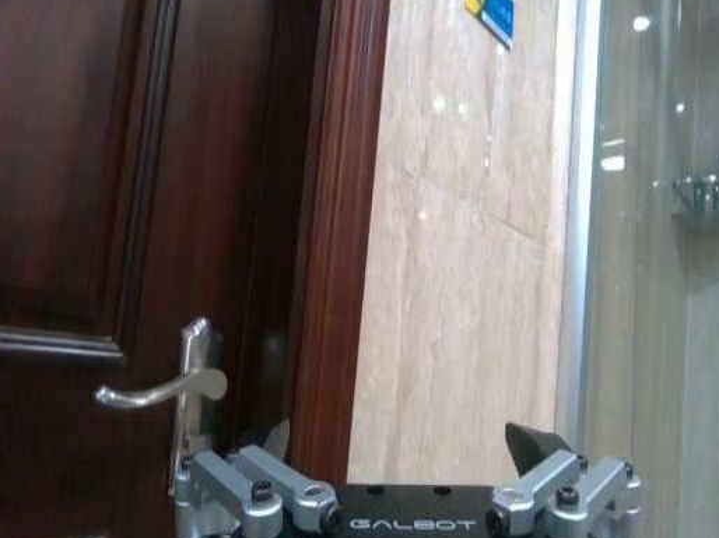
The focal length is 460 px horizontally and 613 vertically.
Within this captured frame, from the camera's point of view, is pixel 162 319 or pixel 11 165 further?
pixel 162 319

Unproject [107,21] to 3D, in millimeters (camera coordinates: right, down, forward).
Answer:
(-251, -185, 467)

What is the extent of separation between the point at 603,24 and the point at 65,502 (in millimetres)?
1003

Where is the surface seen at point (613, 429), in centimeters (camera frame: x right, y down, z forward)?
(43.3, 20.5, 75.6)

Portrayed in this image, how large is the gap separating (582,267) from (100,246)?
2.455ft

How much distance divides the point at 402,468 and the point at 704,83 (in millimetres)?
692

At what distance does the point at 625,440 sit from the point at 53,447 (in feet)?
2.624

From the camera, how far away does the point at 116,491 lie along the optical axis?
0.460 metres

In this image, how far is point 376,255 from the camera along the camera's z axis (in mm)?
539

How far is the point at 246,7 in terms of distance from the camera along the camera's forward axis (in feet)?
1.801

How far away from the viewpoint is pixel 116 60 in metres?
0.471

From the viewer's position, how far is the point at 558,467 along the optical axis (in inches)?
5.59

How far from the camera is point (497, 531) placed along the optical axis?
0.401ft

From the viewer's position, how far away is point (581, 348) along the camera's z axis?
79.4 cm

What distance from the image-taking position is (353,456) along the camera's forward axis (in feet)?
1.686

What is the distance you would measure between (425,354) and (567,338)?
359mm

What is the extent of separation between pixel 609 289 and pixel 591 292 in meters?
0.030

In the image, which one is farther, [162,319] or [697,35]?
[697,35]

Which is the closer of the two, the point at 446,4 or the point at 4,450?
the point at 4,450

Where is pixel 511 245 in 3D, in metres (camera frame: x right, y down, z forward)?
(0.239, -0.028, 0.710)

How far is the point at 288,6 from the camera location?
54.9cm

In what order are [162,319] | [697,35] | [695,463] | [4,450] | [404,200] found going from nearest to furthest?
[4,450] → [162,319] → [404,200] → [695,463] → [697,35]

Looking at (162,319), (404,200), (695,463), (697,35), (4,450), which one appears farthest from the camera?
(697,35)
